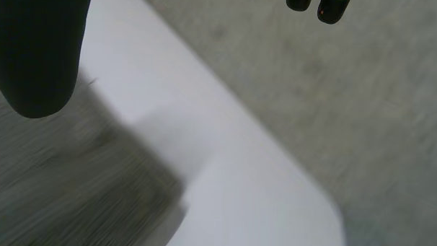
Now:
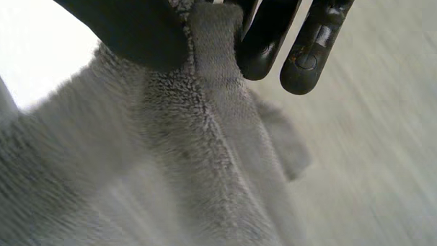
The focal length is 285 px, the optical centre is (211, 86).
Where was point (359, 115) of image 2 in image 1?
[381, 32]
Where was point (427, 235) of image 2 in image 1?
out of view
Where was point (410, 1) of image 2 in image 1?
out of view
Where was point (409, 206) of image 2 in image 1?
out of view
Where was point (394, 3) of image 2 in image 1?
out of view
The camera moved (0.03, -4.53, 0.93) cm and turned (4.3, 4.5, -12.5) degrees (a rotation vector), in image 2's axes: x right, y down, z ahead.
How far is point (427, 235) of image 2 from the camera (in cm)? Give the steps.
Same point in image 1: out of view, so can't triangulate
Estimated depth ≈ 49.3 cm
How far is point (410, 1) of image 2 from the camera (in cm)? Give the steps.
Same point in image 1: out of view, so can't triangulate
Estimated depth ≈ 47.6 cm
